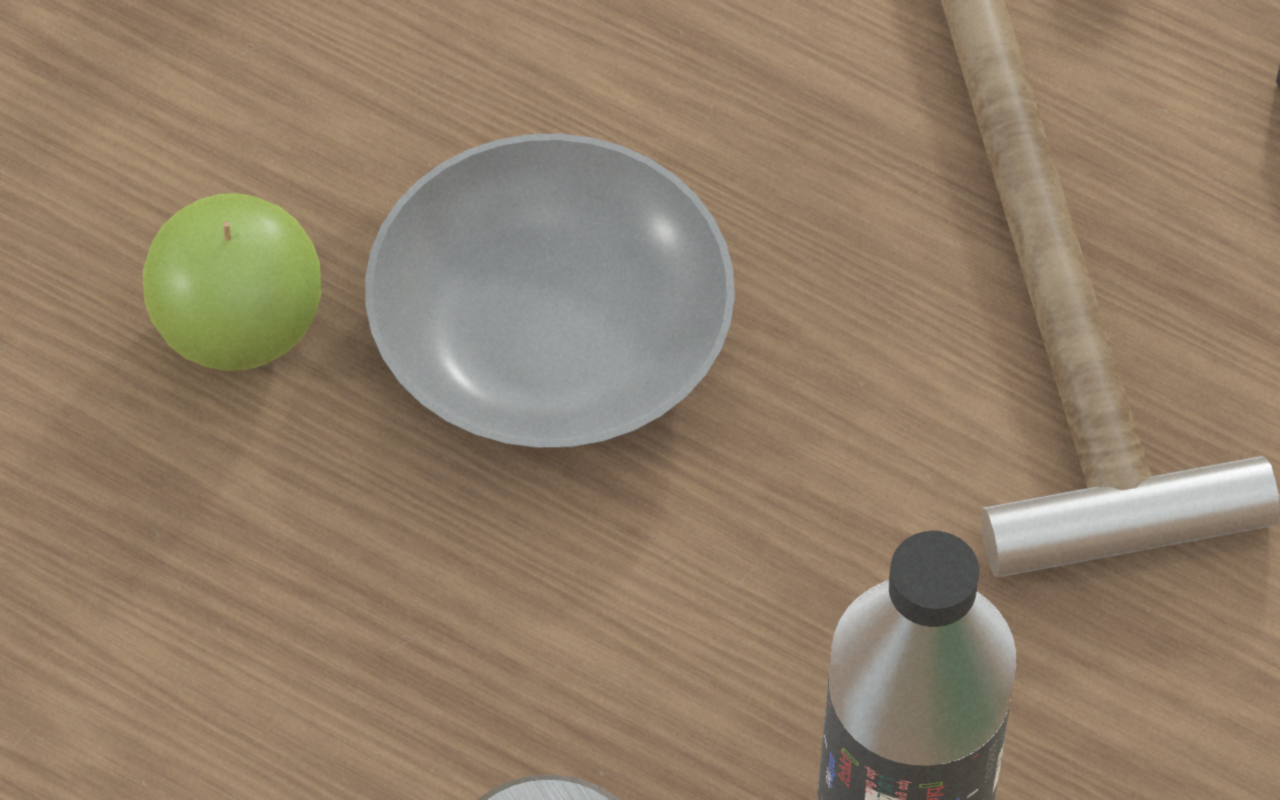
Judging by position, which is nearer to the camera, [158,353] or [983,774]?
[983,774]

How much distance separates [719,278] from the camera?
202.6cm

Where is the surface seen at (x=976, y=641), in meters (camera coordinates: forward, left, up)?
(1.782, -0.115, -0.082)

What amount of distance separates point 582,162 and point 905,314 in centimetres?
14.0

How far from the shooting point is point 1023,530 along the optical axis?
197.1 cm

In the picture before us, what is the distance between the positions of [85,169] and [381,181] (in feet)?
0.386

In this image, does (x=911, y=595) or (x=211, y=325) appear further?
(x=211, y=325)

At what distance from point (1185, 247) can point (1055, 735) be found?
0.225 meters

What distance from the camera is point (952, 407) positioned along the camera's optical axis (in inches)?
79.85

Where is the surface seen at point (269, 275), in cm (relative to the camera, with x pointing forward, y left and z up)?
(198.7, 14.1, 4.7)

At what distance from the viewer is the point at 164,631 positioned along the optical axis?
1.973m

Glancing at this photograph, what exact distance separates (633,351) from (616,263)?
0.041m

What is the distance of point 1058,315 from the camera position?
202.2 centimetres

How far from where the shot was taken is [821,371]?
80.14 inches

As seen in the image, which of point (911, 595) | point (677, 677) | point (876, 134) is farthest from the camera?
point (876, 134)

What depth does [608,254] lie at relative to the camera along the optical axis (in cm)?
205.7

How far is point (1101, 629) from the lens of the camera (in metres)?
1.979
